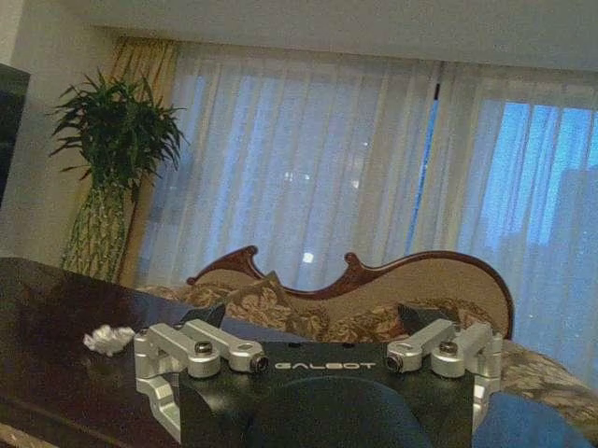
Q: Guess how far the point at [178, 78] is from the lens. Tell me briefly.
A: 3.0 meters or so.
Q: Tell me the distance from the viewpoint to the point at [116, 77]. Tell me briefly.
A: Looks like 2.9 meters.
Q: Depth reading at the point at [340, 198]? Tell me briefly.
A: It's 2.6 meters away.
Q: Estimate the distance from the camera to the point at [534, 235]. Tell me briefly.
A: Somewhere near 2.3 meters.
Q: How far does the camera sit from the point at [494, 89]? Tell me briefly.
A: About 2.4 meters.
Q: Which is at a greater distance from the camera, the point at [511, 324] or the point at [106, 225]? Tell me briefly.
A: The point at [106, 225], it's more distant.
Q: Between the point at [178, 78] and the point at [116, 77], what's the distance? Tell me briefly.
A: Best guess: 0.5 meters.
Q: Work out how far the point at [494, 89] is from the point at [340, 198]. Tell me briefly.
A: Around 1.3 meters, point to point.
